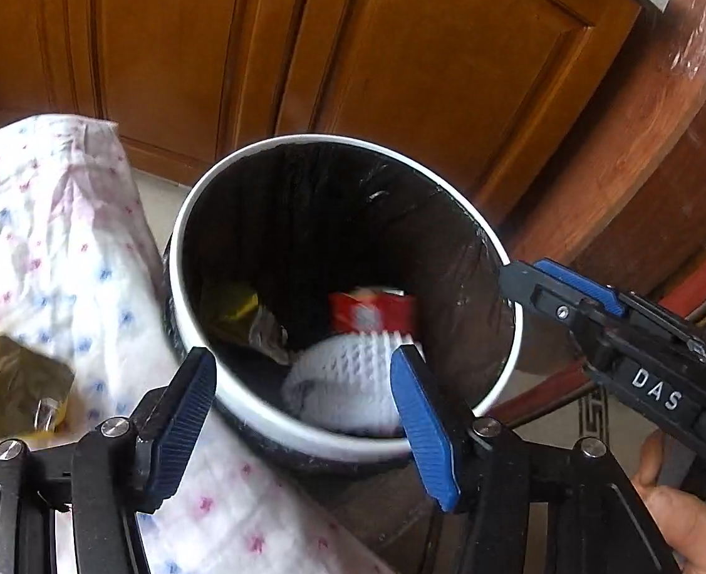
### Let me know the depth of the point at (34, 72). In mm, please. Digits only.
526

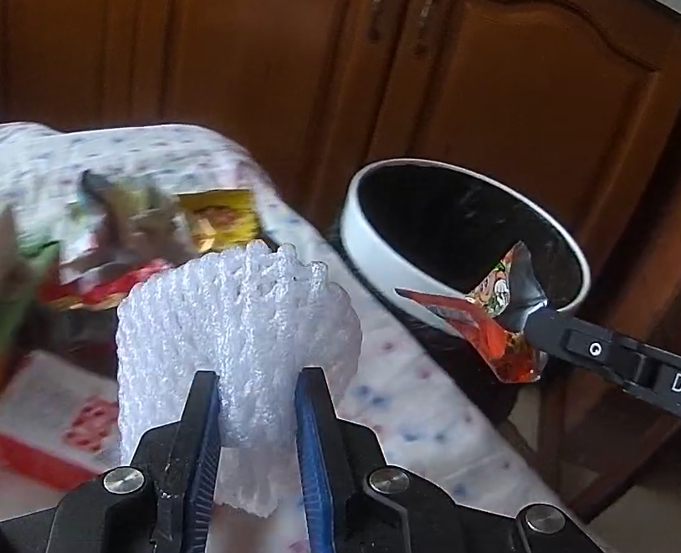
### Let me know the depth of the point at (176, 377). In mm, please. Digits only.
127

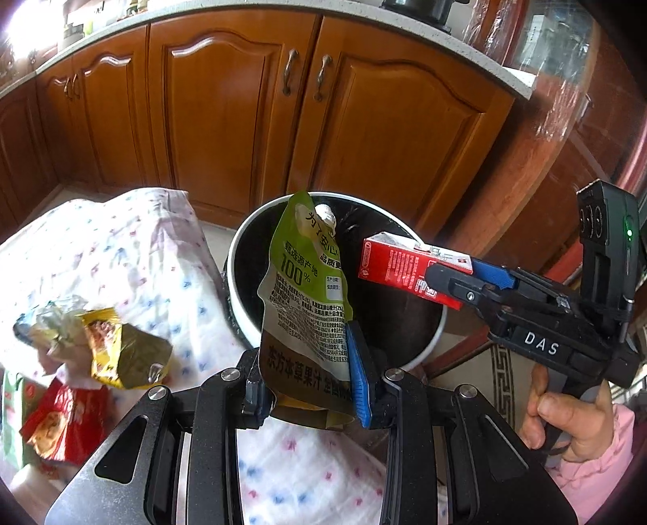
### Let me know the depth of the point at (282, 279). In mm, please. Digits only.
103

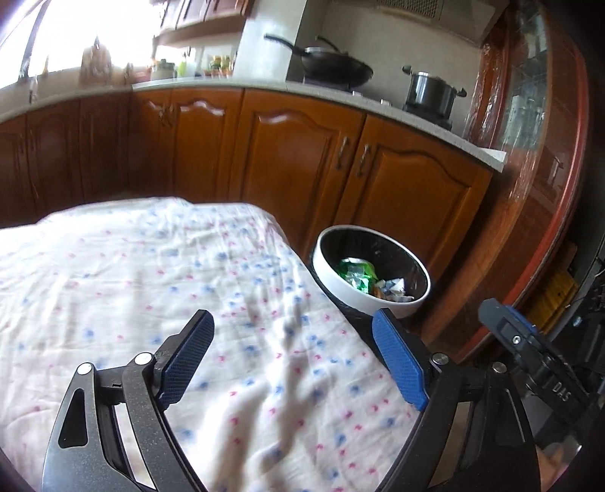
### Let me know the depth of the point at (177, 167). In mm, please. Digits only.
1015

